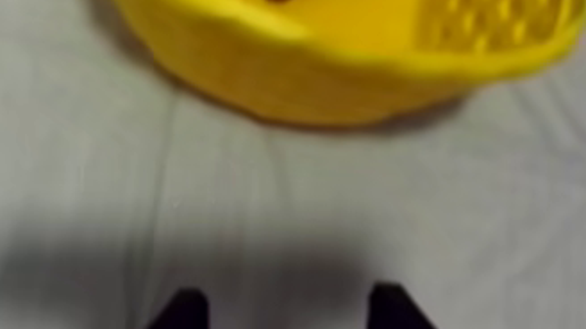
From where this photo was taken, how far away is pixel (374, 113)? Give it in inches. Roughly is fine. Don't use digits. Ten inches
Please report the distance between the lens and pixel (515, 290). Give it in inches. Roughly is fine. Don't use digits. Twelve inches
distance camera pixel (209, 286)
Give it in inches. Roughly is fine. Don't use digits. Eleven inches
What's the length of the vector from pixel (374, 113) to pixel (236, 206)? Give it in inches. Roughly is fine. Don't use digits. Three inches
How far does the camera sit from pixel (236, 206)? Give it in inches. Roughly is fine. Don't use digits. Eleven inches
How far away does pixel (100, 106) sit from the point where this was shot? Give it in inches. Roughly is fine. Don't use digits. Eleven inches
